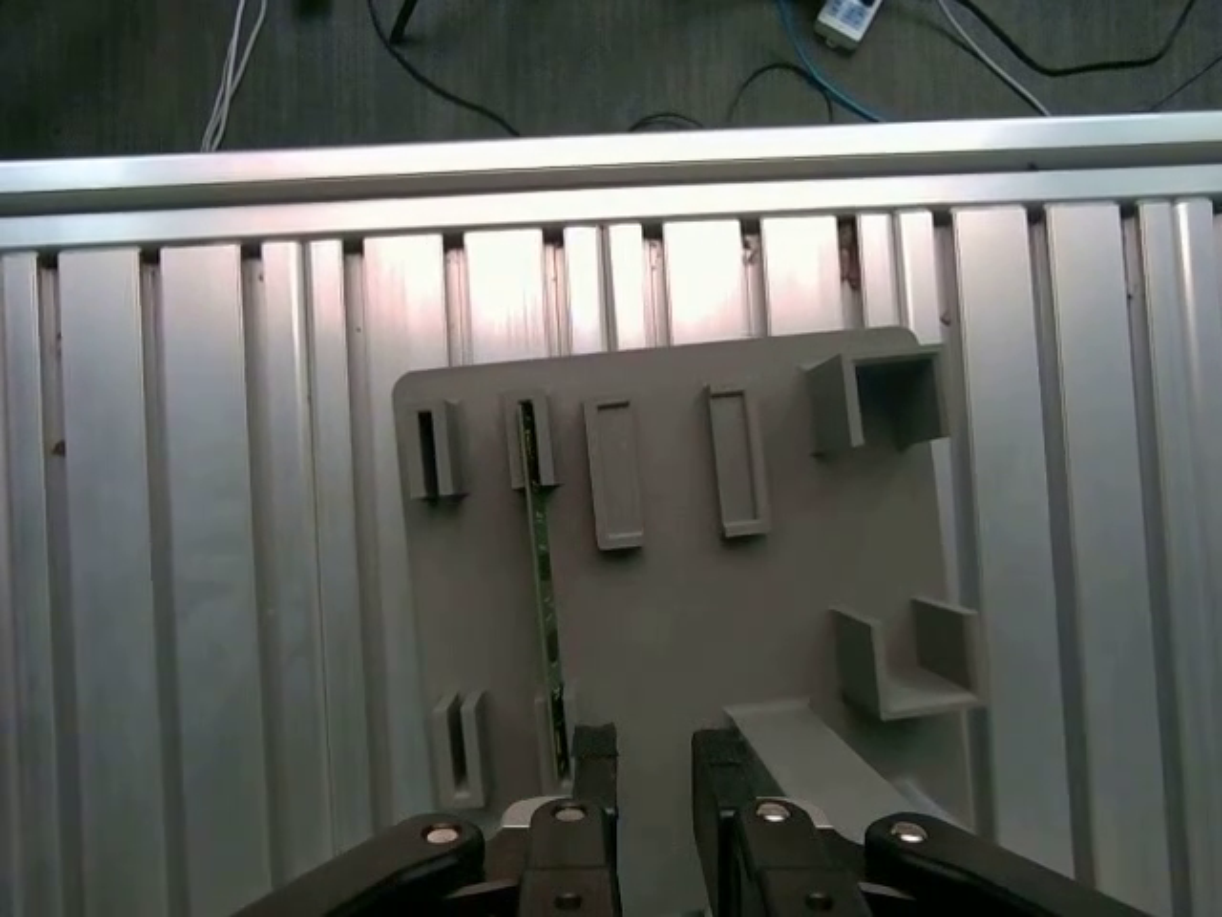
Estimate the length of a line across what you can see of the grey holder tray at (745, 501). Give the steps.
Real size ≈ 19.6 cm
Opposite edges: (422, 654), (943, 603)
Size in pixels = √((943 − 422)² + (654 − 603)²) = 523 px
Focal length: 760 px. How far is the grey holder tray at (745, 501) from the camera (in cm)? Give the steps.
Depth = focal length × real size ÷ size in pixels = 760 × 19.6 ÷ 523 = 28.5 cm
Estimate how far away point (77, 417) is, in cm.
29.2
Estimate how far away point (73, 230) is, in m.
0.293
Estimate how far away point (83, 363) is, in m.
0.293
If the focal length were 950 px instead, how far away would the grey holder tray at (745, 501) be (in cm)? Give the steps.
Depth = focal length × real size ÷ size in pixels = 950 × 19.6 ÷ 523 = 35.6 cm
